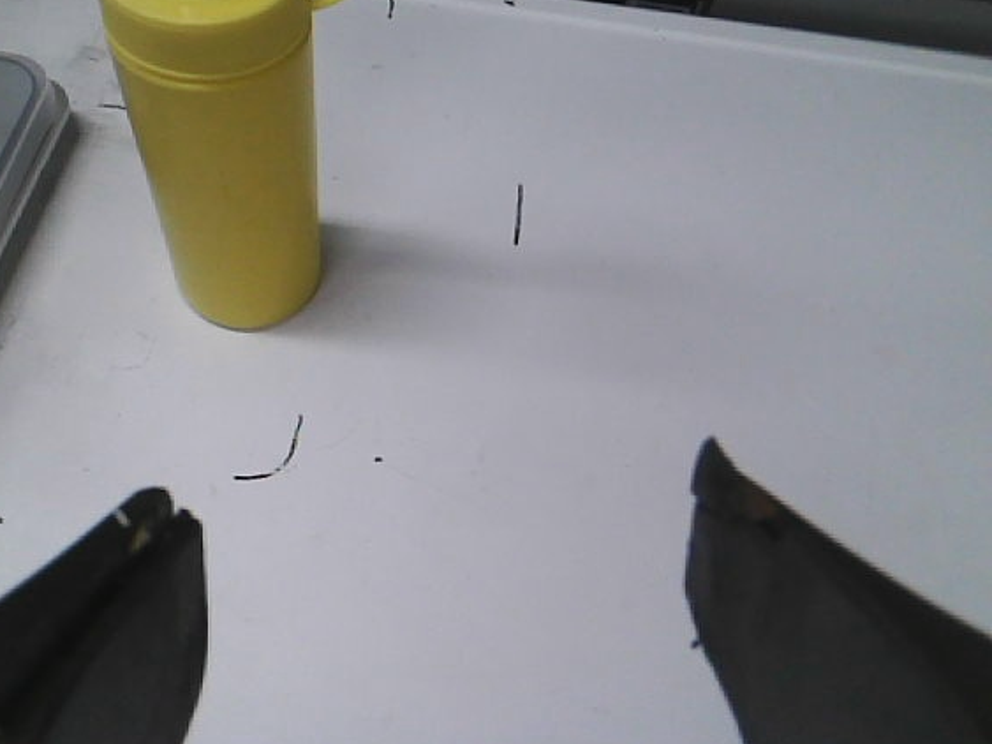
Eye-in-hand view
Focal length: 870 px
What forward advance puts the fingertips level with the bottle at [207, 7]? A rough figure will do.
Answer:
The along-axis distance from the fingertips to the bottle at [207, 7] works out to 16 cm.
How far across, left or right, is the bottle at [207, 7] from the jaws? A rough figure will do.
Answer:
The left/right displacement of the bottle at [207, 7] relative to the tool tip is 6 cm to the left.
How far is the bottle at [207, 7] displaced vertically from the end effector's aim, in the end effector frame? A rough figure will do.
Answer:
Viewed through the wrist-mounted camera, the bottle at [207, 7] is displaced vertically from the gripper's boresight by 6 cm up.
